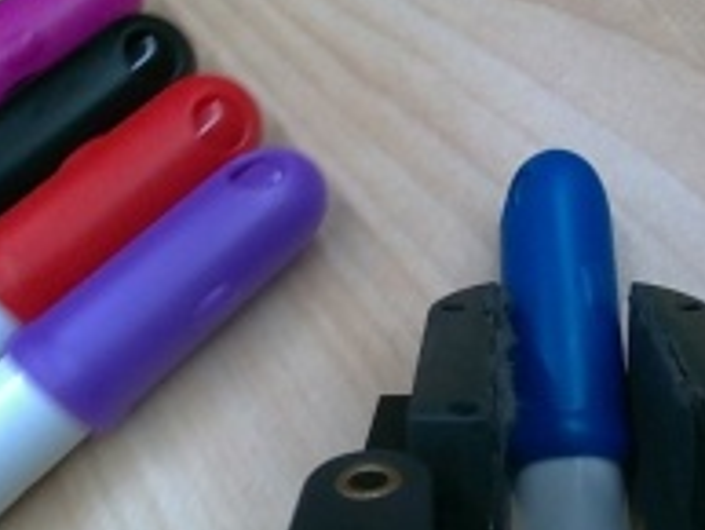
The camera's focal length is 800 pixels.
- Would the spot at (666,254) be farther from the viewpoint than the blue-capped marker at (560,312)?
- yes
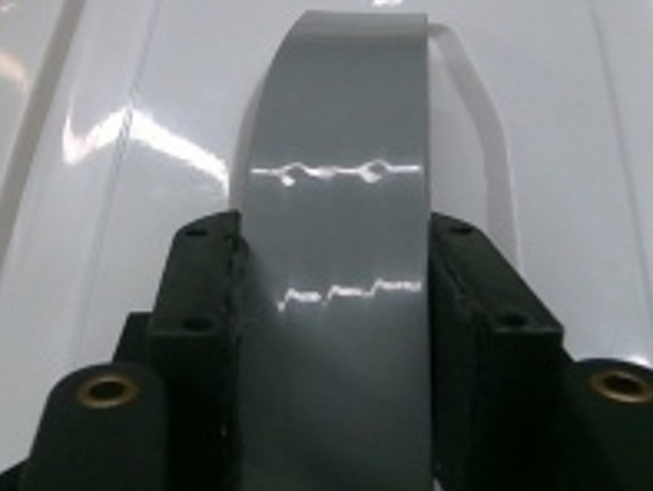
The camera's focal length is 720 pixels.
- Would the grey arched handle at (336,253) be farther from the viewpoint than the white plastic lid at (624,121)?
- no
